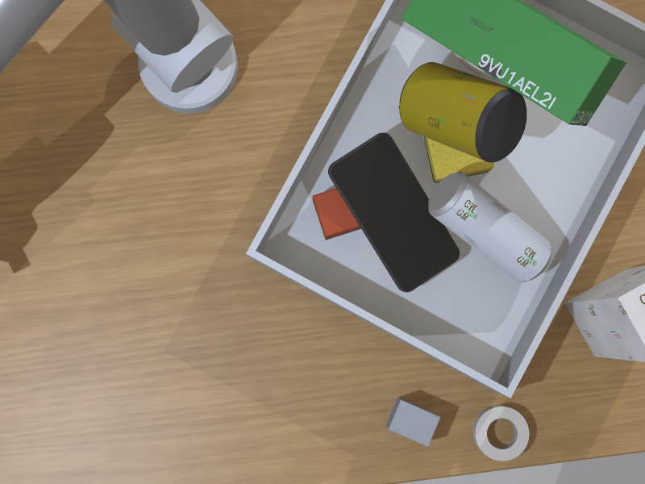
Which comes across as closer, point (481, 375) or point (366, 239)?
point (481, 375)

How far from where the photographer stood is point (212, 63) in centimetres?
107.5

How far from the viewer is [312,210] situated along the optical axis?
46.54 inches

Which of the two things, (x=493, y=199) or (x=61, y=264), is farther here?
(x=61, y=264)

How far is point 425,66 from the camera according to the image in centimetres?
110.6

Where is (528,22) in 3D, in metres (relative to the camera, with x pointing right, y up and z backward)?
(0.193, 0.206, -1.036)

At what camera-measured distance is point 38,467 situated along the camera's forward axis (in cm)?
116.4

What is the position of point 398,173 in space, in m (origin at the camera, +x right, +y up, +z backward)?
(0.078, 0.070, -1.130)

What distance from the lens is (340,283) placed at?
1.176 m

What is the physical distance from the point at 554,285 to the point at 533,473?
0.798 meters

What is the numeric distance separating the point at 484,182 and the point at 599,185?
12.4cm

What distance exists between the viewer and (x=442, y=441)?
3.828 feet

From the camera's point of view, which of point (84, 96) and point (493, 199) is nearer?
point (493, 199)

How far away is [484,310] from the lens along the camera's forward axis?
117.4cm

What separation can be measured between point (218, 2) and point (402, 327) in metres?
0.404

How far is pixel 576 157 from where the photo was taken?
1187mm

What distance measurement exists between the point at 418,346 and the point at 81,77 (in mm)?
463

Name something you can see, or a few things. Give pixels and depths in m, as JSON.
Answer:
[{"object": "can", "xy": [463, 111], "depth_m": 1.051}]
